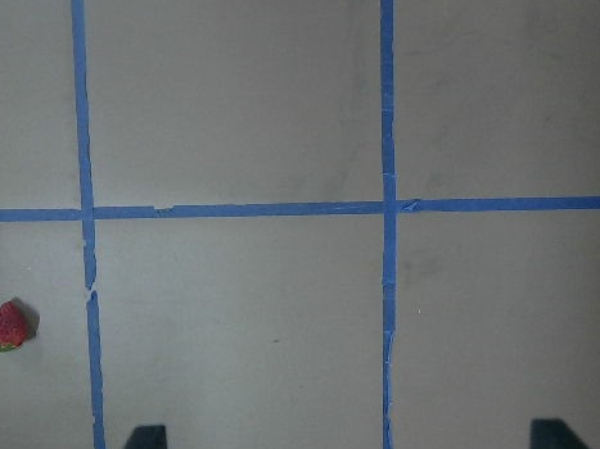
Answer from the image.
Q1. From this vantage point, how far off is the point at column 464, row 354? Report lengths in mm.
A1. 485mm

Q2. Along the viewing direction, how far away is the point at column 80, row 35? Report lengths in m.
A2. 0.469m

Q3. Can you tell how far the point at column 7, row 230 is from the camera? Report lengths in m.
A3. 0.486m

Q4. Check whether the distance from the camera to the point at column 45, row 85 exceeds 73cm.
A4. no

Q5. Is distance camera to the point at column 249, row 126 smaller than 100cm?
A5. yes

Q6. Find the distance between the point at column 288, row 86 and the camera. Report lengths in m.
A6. 0.468m

